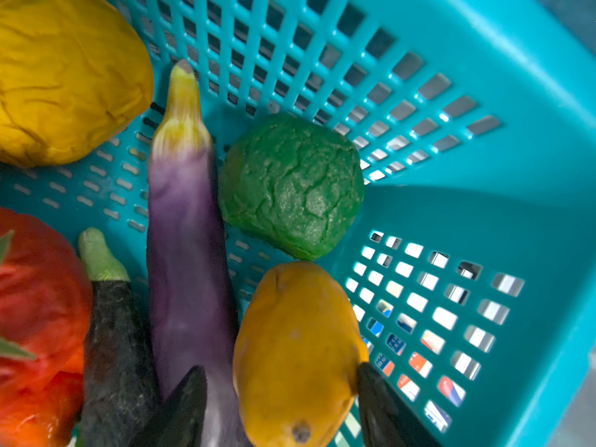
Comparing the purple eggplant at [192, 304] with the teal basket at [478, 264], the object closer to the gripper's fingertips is the purple eggplant.
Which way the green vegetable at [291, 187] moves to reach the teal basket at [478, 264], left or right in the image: right.
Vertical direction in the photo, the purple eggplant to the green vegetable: up.
